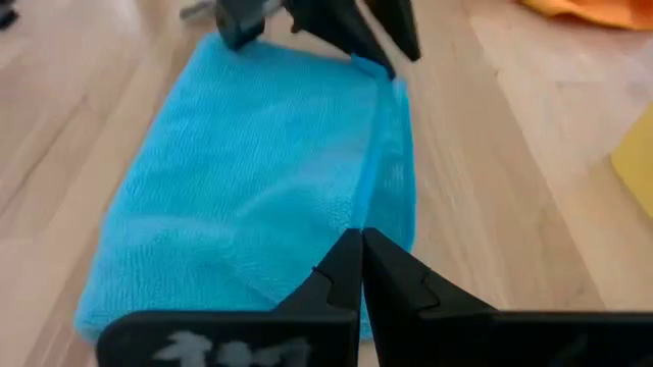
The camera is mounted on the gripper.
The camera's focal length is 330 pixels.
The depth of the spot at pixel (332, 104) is 22.3 cm.
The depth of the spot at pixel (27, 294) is 14.9 cm.
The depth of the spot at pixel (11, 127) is 20.6 cm.
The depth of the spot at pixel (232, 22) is 19.2 cm.
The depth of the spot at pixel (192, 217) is 17.0 cm.
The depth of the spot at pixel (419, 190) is 19.6 cm.
